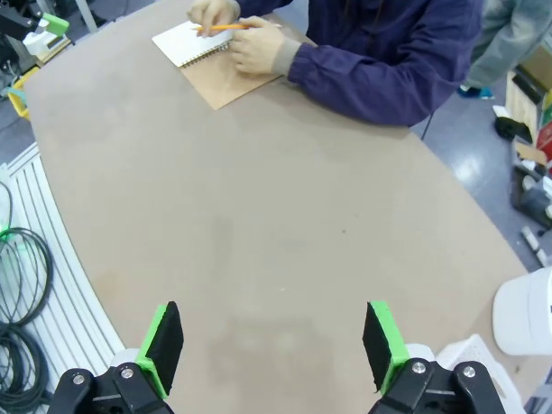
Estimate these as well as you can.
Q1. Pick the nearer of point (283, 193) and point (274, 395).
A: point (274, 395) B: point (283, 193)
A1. A

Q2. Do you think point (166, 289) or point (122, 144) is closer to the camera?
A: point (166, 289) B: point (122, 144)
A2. A

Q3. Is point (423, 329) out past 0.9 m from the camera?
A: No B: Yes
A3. A

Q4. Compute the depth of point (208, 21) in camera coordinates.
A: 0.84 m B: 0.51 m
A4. B

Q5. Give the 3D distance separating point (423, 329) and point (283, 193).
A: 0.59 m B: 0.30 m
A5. B

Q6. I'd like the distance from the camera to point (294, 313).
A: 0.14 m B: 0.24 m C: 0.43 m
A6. C

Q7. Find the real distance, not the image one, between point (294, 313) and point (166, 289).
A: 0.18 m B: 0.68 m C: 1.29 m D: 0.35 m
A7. A

